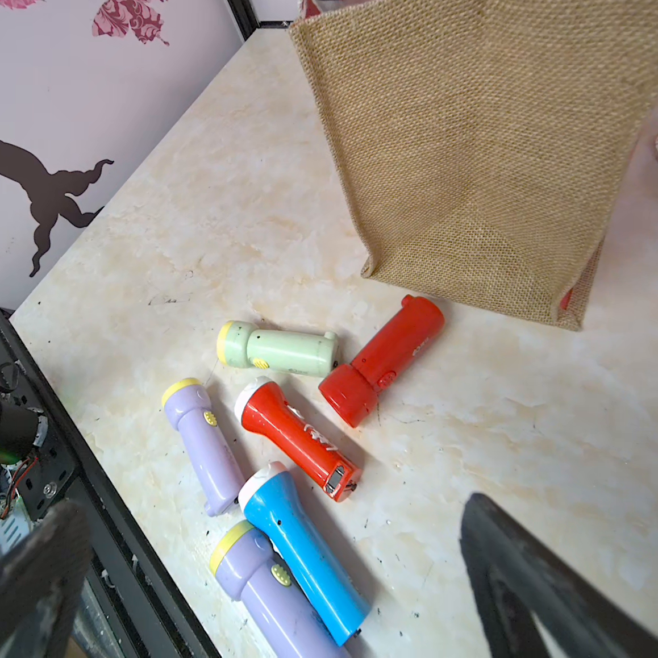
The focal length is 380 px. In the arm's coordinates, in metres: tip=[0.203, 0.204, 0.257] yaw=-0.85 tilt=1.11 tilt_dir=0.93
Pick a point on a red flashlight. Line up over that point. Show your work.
Red flashlight: at (351, 386)
Going straight down, the gripper lands at: (405, 569)
Error right in the image ~ -0.015 m
Error up in the image ~ 0.117 m
Image right, in the arm's axes = (cos(yaw), sin(yaw)) = (cos(-0.85), sin(-0.85)) = (0.660, -0.751)
Image up, in the arm's axes = (-sin(yaw), cos(yaw)) = (0.751, 0.660)
Move = error right * image right + error up * image up = -0.015 * (0.660, -0.751) + 0.117 * (0.751, 0.660) = (0.078, 0.088) m
Target = tip + move = (0.203, 0.204) + (0.078, 0.088) = (0.281, 0.292) m
Distance to move = sqrt(0.078**2 + 0.088**2) = 0.118 m
Lined up before moving (within 0.02 m)? 0.118 >= 0.02, so no
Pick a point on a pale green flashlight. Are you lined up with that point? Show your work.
Pale green flashlight: at (249, 346)
Going straight down, the gripper lands at: (405, 569)
Error right in the image ~ -0.112 m
Error up in the image ~ 0.172 m
Image right, in the arm's axes = (cos(yaw), sin(yaw)) = (cos(-0.85), sin(-0.85)) = (0.660, -0.751)
Image up, in the arm's axes = (-sin(yaw), cos(yaw)) = (0.751, 0.660)
Move = error right * image right + error up * image up = -0.112 * (0.660, -0.751) + 0.172 * (0.751, 0.660) = (0.055, 0.198) m
Target = tip + move = (0.203, 0.204) + (0.055, 0.198) = (0.258, 0.402) m
Distance to move = sqrt(0.055**2 + 0.198**2) = 0.205 m
Lined up (within 0.02 m)? 0.205 >= 0.02, so no
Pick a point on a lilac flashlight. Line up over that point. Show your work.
Lilac flashlight: at (188, 408)
Going straight down, the gripper lands at: (405, 569)
Error right in the image ~ -0.177 m
Error up in the image ~ 0.123 m
Image right, in the arm's axes = (cos(yaw), sin(yaw)) = (cos(-0.85), sin(-0.85)) = (0.660, -0.751)
Image up, in the arm's axes = (-sin(yaw), cos(yaw)) = (0.751, 0.660)
Move = error right * image right + error up * image up = -0.177 * (0.660, -0.751) + 0.123 * (0.751, 0.660) = (-0.024, 0.214) m
Target = tip + move = (0.203, 0.204) + (-0.024, 0.214) = (0.179, 0.418) m
Distance to move = sqrt((-0.024)**2 + 0.214**2) = 0.215 m
Lined up before moving (within 0.02 m)? 0.215 >= 0.02, so no
